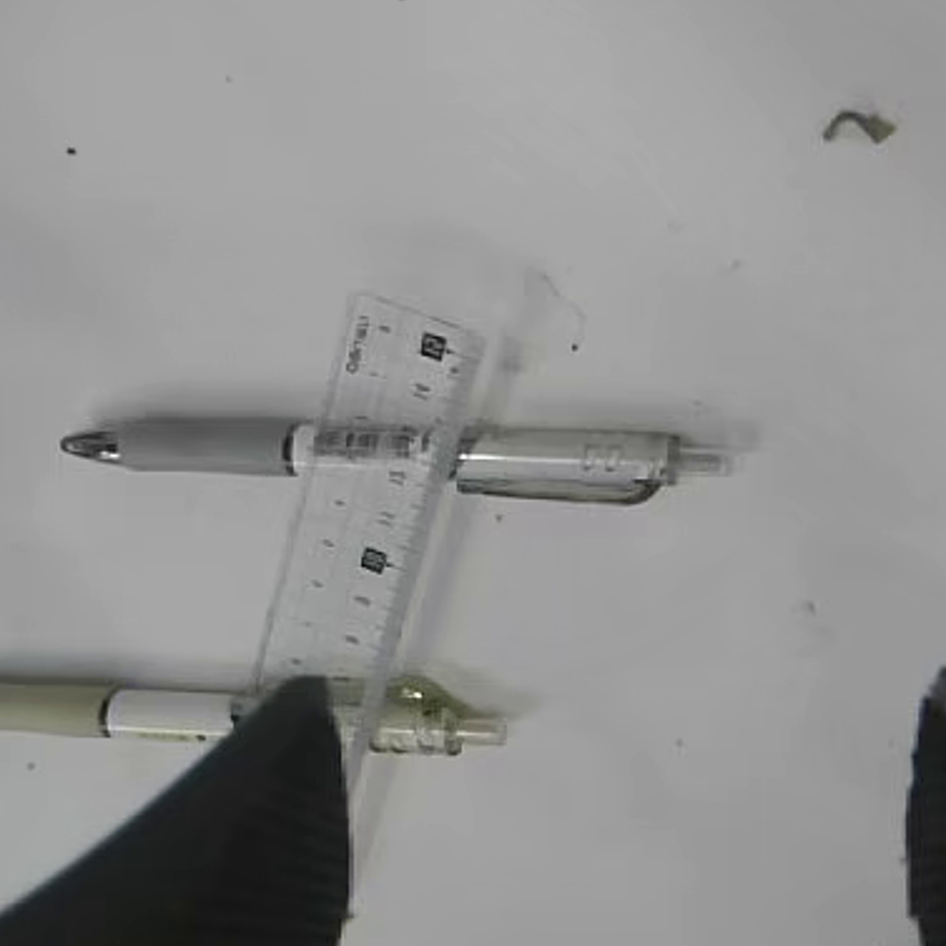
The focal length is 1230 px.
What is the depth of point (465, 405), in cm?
26.8
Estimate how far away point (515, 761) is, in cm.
28.9
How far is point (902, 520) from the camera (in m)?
0.259
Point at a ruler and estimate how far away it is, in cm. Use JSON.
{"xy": [407, 365], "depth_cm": 26.8}
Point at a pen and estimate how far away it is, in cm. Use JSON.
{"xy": [545, 465], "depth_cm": 26.0}
